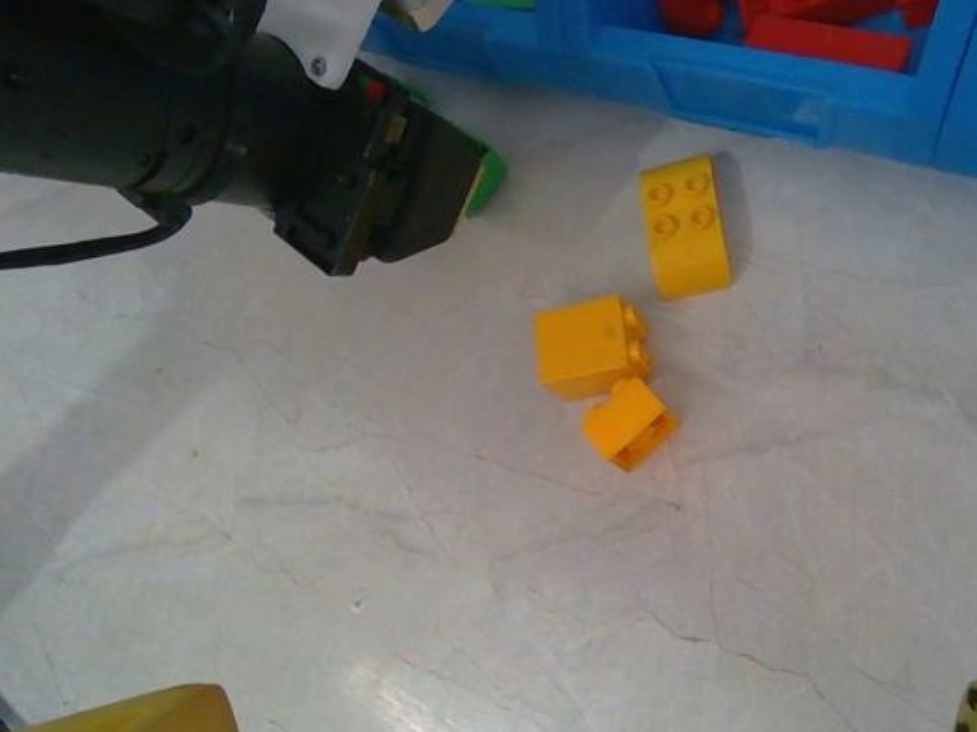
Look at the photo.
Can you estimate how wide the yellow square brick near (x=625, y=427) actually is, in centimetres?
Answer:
3.1 cm
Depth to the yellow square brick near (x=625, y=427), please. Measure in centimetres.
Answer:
28.7 cm
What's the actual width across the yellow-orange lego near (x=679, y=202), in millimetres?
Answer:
30 mm
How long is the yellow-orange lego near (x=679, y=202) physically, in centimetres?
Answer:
5.7 cm
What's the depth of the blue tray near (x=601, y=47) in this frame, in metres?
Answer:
0.295 m
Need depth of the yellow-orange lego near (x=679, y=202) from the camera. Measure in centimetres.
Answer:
31.1 cm
